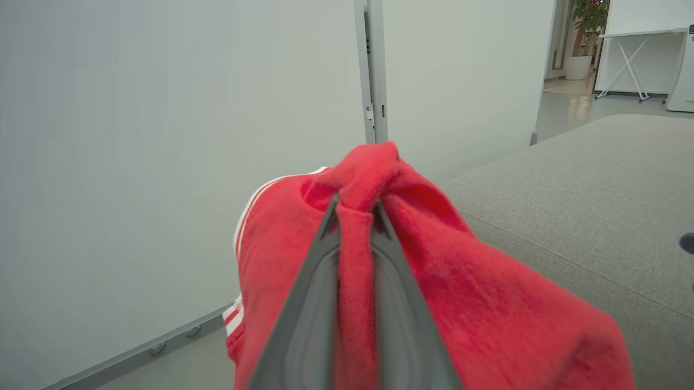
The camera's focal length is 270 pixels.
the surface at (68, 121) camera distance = 41.4 cm
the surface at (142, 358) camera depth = 63.1 cm
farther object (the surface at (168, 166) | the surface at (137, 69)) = the surface at (168, 166)
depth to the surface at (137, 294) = 54.9 cm
